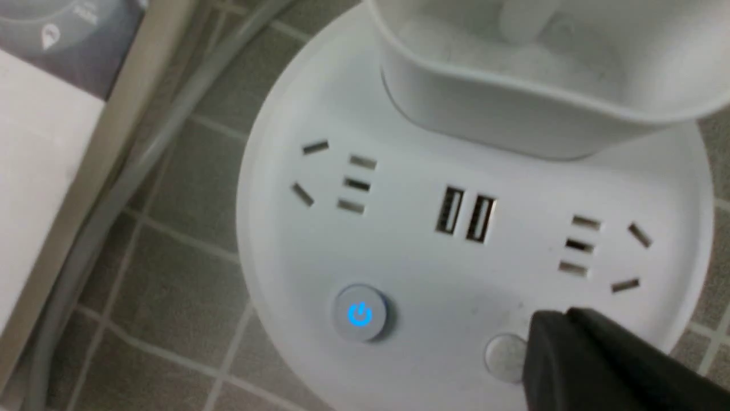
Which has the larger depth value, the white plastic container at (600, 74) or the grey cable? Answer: the grey cable
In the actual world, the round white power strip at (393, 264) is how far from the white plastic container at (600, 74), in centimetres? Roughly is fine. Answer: roughly 7 cm
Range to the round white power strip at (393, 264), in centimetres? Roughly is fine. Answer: roughly 14 cm
